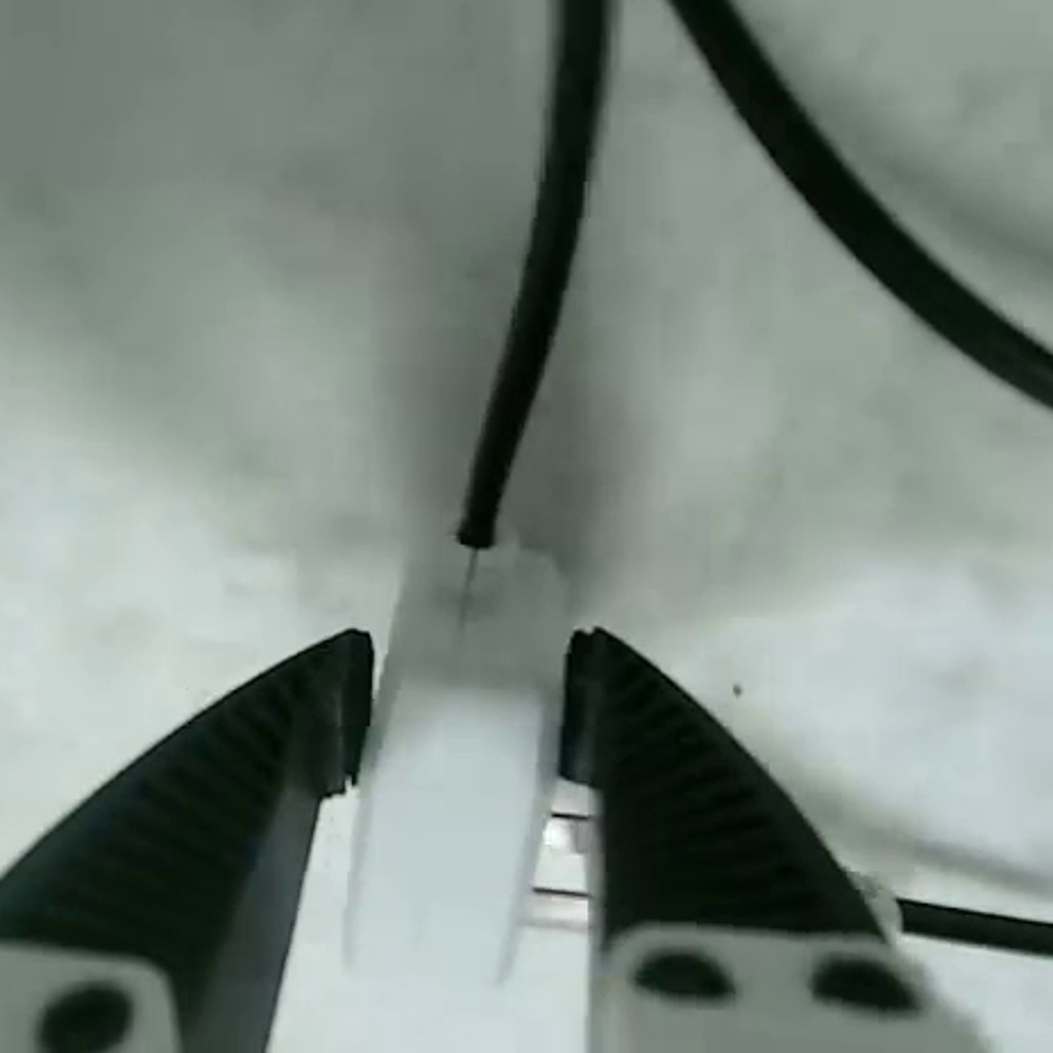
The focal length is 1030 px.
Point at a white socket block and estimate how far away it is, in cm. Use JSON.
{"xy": [459, 774], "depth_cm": 12.2}
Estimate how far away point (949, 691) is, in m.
0.155
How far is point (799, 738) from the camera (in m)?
0.162
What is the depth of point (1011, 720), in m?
0.157
